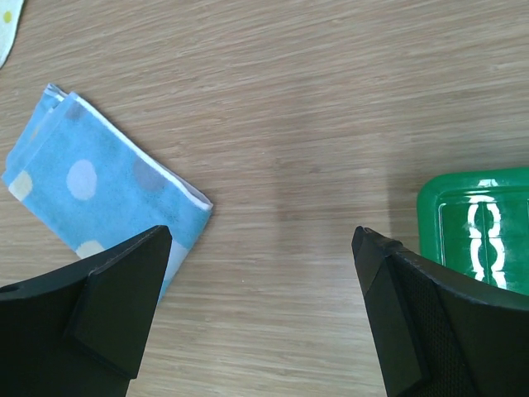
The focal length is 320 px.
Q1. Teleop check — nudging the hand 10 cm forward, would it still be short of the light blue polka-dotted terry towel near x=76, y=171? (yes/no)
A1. Yes.

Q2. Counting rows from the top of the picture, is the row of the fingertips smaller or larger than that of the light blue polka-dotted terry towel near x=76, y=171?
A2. Larger.

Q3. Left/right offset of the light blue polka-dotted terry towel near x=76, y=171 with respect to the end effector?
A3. 20.5 cm left.

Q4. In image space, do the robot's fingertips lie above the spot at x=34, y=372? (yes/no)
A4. Yes.

